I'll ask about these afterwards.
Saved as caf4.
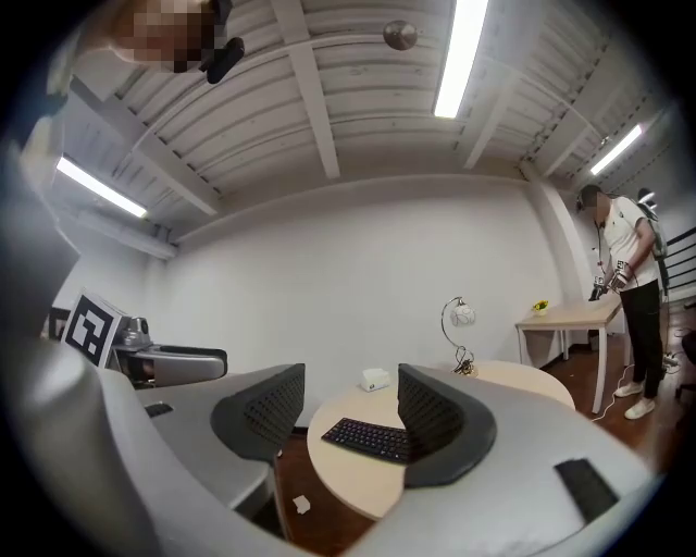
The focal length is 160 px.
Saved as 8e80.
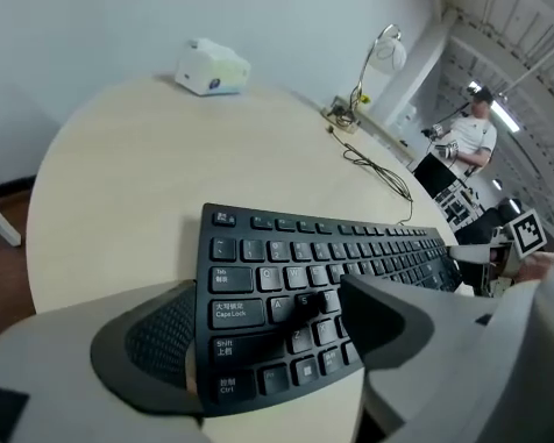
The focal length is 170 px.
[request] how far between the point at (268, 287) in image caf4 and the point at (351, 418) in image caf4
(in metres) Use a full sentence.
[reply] The vector from the point at (268, 287) in image caf4 to the point at (351, 418) in image caf4 has a length of 1.45 metres.
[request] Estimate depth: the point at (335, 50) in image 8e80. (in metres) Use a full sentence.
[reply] The point at (335, 50) in image 8e80 is at a depth of 0.97 metres.
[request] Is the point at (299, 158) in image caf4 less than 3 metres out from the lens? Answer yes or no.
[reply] yes
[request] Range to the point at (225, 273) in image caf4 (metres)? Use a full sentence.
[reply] The point at (225, 273) in image caf4 appears at a camera distance of 1.68 metres.
